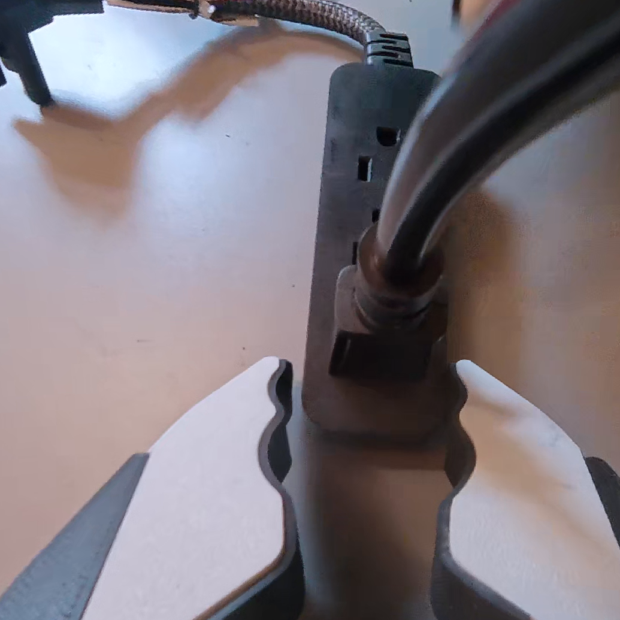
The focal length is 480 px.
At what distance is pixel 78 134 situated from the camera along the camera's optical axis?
0.207 m

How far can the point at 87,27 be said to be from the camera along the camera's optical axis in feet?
0.750

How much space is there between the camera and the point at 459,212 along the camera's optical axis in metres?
0.172

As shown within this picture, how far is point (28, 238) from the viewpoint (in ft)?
0.623

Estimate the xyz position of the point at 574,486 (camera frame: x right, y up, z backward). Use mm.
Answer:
(47, -32, -76)

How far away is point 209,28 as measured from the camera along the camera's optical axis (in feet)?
0.727

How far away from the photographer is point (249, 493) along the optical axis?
0.081 m

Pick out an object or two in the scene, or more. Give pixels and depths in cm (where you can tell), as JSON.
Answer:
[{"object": "black power strip", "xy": [354, 172], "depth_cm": 15.2}, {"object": "black plug", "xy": [386, 340], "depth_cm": 11.0}, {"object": "thick black cord", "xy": [510, 85]}, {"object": "pale table", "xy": [44, 321], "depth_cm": 17.5}]

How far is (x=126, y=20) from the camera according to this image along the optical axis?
22.8 centimetres

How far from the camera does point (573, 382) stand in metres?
0.141
